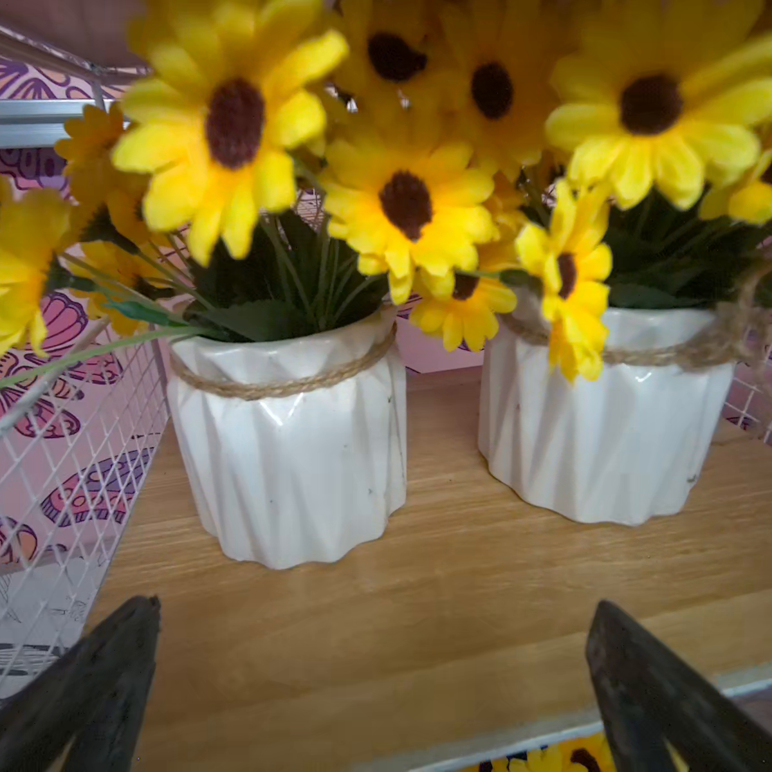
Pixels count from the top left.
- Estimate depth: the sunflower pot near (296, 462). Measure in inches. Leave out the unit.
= 5.5
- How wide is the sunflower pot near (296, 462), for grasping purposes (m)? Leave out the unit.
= 0.078
